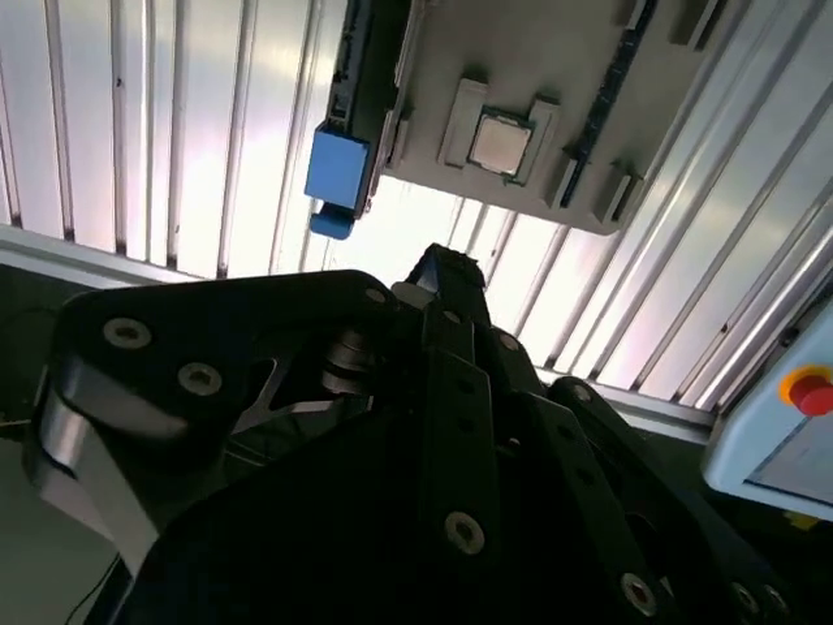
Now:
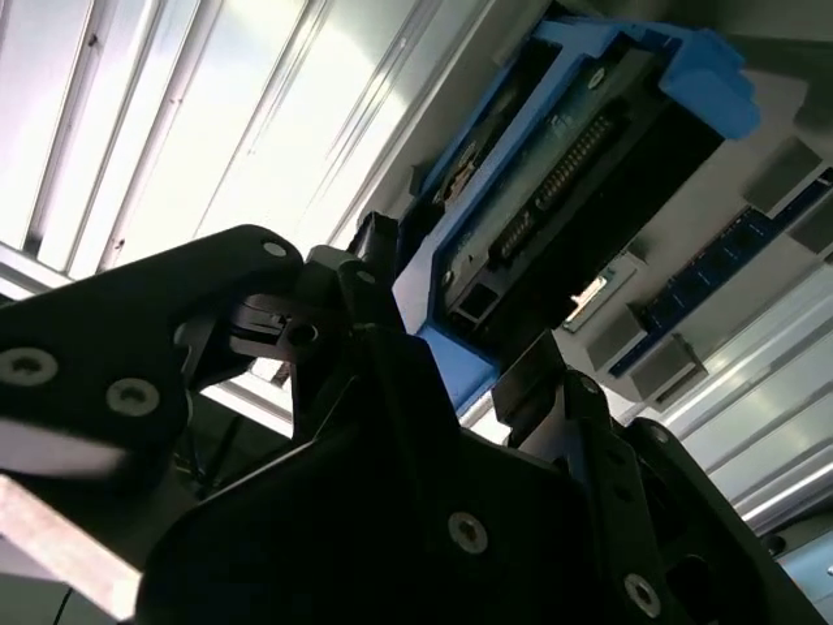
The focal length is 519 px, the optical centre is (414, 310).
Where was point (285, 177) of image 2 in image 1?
[271, 135]
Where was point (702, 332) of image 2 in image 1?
[636, 153]
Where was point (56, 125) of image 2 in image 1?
[112, 151]
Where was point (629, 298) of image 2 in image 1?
[562, 143]
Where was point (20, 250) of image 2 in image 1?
[113, 253]
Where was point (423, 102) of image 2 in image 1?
hidden
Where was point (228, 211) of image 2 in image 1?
[241, 176]
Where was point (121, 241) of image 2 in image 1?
[177, 226]
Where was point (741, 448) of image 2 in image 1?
[726, 254]
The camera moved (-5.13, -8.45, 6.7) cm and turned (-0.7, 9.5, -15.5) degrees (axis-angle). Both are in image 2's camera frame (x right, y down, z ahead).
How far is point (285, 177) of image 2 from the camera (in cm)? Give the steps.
Same point in image 1: (271, 135)
Lens distortion: small
With the camera's turn undone = (271, 135) rotated by (0.7, -9.5, 15.5) degrees = (231, 72)
Disparity in y = 72 - 177 = -105 px
Pixels from centre = 72 - 310 = -238 px
Depth = (focal length * move down - pixels from centre * move ahead) / disparity = (519 * (-8.45) - (-238) * 6.7) / (-105) = (-4385.55 - (-1594.6)) / (-105) = -2790.95 / (-105) = 26.6 cm
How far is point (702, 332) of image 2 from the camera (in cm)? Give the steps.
Same point in image 1: (636, 153)
Lens distortion: small
With the camera's turn undone = (636, 153) rotated by (0.7, -9.5, 15.5) degrees = (574, 206)
Disparity in x = 574 - 702 = -128 px
Pixels from centre = 574 - 414 = 160 px
Depth = (focal length * move right - pixels from centre * move ahead) / disparity = (519 * (-5.13) - 160 * 6.7) / (-128) = (-2662.47 - 1072) / (-128) = -3734.47 / (-128) = 29.2 cm
